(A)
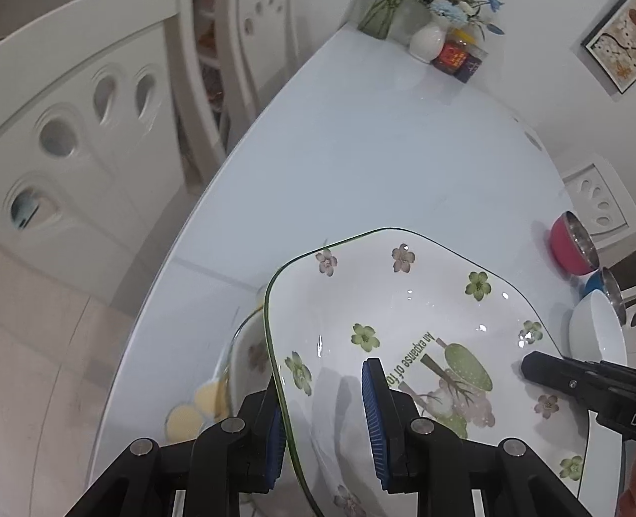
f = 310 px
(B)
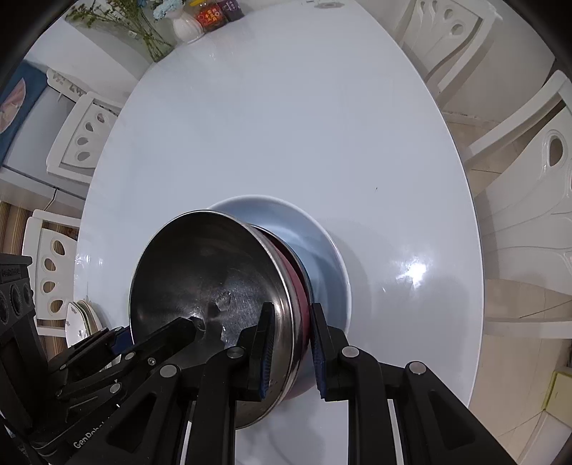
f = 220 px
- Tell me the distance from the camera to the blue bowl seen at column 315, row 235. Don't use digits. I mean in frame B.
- one hundred fifty-five millimetres
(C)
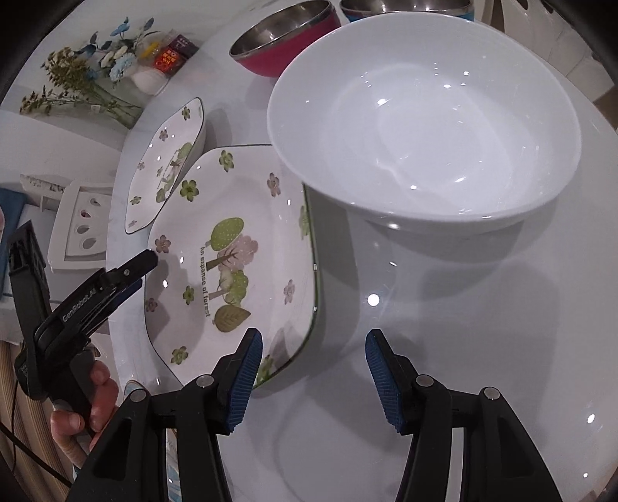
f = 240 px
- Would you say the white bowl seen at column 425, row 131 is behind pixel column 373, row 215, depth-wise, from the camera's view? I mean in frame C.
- yes
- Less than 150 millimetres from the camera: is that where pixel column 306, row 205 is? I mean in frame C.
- yes
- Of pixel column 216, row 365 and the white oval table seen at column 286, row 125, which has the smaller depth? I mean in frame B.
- pixel column 216, row 365
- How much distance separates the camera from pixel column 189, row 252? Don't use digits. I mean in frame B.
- one hundred forty millimetres
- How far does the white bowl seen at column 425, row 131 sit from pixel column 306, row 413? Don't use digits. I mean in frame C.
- one hundred ninety-nine millimetres
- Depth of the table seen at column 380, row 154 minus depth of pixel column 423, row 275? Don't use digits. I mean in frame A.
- two hundred eleven millimetres
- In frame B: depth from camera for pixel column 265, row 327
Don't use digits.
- ninety-four millimetres
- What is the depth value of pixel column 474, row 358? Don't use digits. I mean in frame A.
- one hundred eighty-three millimetres
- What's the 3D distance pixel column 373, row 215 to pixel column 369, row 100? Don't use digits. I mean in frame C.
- one hundred sixteen millimetres
